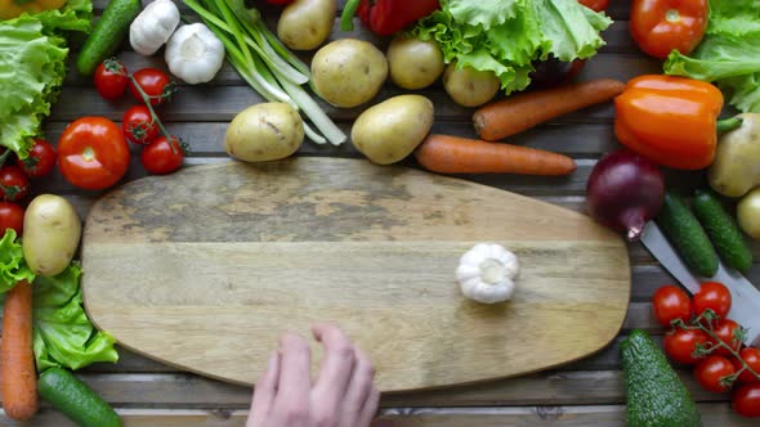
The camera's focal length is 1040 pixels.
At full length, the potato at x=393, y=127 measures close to 3.0 in.
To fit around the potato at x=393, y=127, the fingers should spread 2.0 in.
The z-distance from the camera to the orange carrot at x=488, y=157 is 37.5 in.
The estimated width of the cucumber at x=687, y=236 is 1.1 in.
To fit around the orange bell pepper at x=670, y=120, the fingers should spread 3.1 in.
